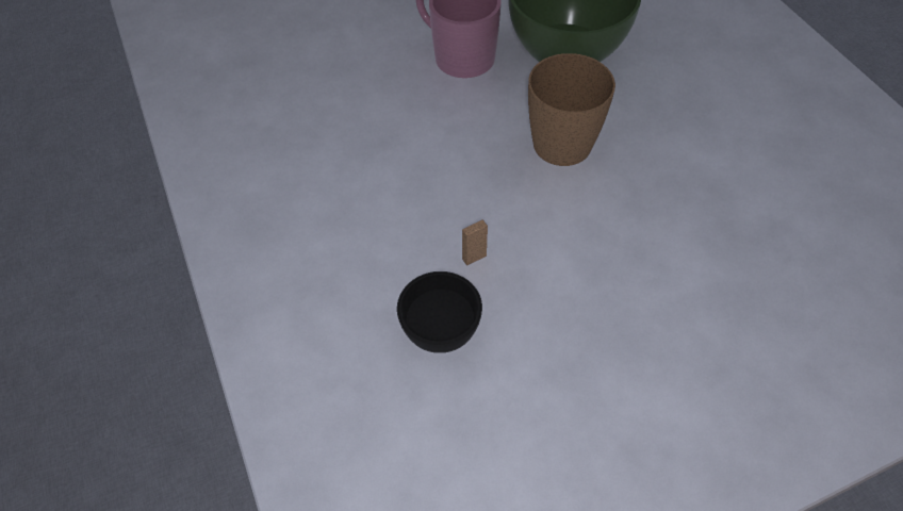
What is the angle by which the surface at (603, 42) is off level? Approx. 83°
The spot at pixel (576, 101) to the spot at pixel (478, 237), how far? Approx. 22.7 centimetres
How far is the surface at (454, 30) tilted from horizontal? Approx. 89°
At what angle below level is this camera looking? Approx. 55°
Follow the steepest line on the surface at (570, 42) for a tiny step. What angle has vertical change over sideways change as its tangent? Approx. 86°
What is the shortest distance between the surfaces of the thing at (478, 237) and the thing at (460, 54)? Approx. 25.8 centimetres
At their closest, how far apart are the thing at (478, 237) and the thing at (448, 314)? Approx. 2.8 centimetres
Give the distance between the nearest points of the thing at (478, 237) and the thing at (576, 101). Approx. 13.3 centimetres
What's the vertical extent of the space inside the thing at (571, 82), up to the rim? Approx. 8.9 centimetres
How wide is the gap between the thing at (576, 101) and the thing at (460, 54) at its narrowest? Approx. 10.0 centimetres
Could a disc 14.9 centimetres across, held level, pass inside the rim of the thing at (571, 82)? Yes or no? No
